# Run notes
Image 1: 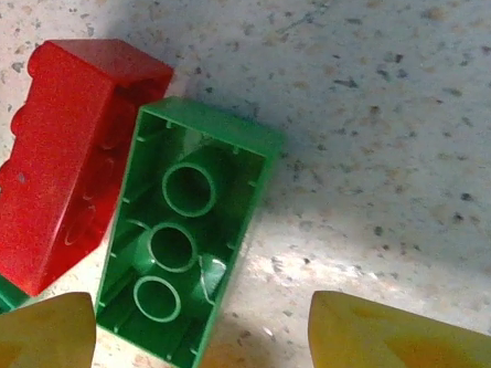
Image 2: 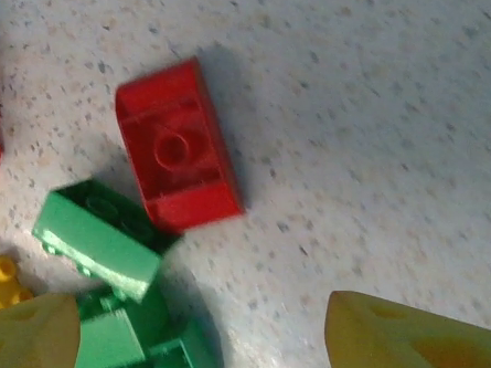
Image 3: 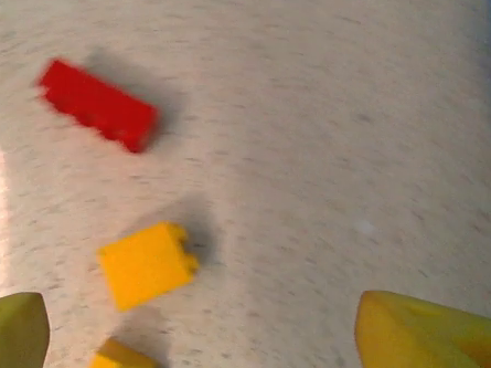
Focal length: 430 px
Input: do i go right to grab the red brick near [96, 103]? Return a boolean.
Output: False
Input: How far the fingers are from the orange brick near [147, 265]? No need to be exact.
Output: Approx. 116 millimetres
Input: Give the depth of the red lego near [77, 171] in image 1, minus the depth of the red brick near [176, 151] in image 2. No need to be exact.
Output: -57 millimetres
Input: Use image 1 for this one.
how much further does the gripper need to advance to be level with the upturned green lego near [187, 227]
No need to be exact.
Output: Approx. 15 millimetres
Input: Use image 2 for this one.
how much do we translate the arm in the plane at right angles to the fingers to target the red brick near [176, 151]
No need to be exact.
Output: Left by 8 millimetres; up by 5 millimetres
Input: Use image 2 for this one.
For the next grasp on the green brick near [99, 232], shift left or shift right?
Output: Left
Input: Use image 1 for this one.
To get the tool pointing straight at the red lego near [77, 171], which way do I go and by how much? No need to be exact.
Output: Left by 28 millimetres; up by 26 millimetres
